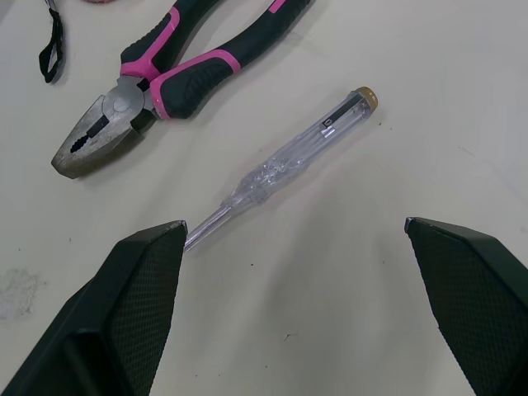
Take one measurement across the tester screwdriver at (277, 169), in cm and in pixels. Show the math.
Actual size: about 1.4 cm
Opposite edges: (268, 157), (287, 181)
Size in pixels = sqrt((287 - 268)^2 + (181 - 157)^2) = 31 px
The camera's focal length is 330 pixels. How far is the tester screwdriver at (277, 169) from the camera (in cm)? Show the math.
Distance from the camera = focal length * actual size / size in pixels = 330 * 1.4 / 31 = 14.9 cm
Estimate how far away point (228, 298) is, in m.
0.14
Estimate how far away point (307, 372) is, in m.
0.13
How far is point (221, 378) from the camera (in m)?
0.13
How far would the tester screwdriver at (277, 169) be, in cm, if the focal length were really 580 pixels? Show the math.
Distance from the camera = focal length * actual size / size in pixels = 580 * 1.4 / 31 = 26.2 cm
